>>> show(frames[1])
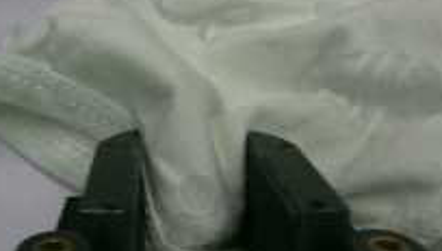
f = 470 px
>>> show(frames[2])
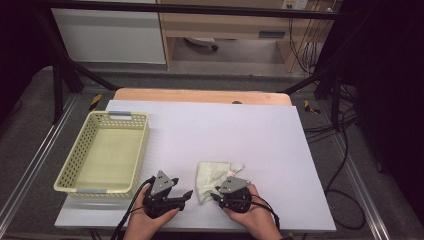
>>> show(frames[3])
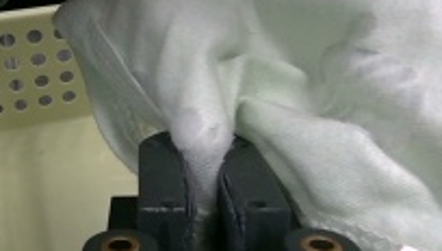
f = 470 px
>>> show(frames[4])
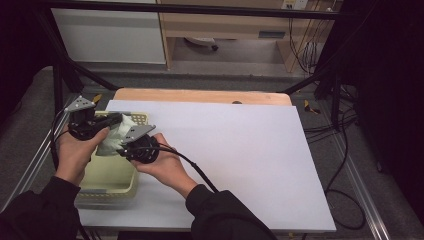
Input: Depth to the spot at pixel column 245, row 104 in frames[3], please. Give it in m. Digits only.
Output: 0.096
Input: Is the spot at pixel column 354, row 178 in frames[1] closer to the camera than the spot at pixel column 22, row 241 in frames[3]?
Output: Yes.
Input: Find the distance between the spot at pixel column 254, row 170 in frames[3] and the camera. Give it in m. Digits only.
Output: 0.087
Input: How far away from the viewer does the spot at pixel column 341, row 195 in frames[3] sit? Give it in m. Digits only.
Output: 0.086
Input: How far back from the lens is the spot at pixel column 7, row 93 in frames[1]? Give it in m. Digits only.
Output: 0.094
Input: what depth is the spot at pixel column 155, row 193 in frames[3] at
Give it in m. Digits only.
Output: 0.079
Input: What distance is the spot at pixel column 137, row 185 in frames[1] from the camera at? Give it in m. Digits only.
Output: 0.079
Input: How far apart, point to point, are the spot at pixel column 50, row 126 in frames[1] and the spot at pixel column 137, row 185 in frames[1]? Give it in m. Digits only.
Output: 0.030
